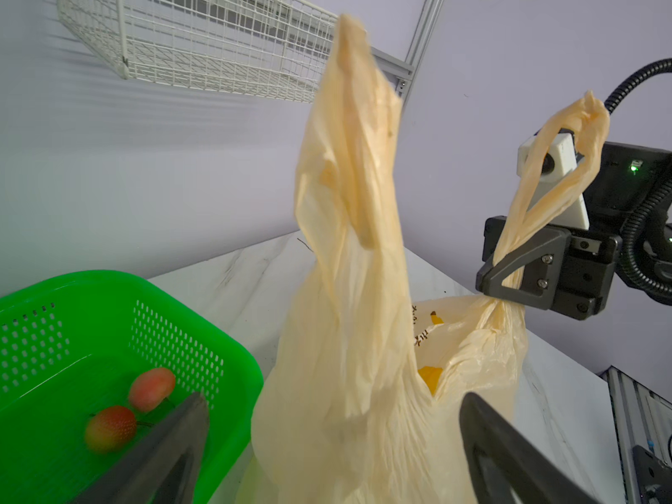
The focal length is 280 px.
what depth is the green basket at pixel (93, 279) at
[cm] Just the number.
31.8
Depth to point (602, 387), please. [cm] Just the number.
58.5
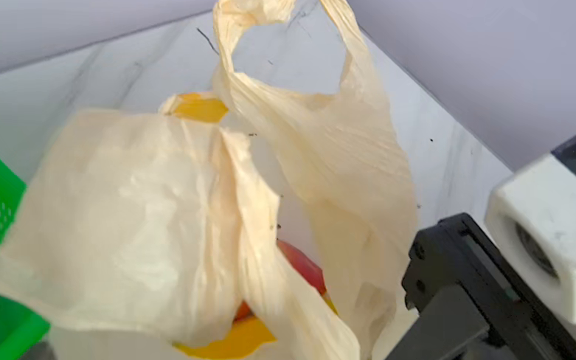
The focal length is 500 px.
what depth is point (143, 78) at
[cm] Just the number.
63.1
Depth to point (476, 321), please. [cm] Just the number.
19.6
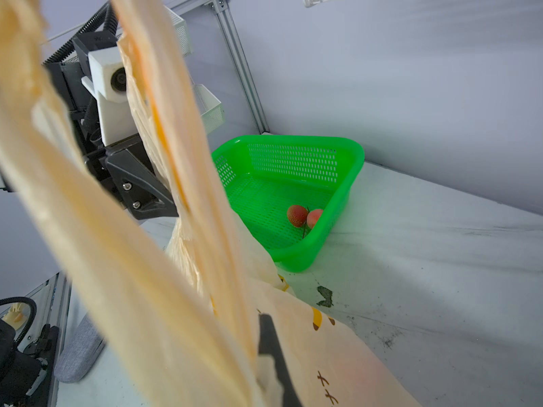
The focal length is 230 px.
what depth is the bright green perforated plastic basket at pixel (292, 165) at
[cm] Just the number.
52.7
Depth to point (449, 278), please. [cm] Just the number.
31.5
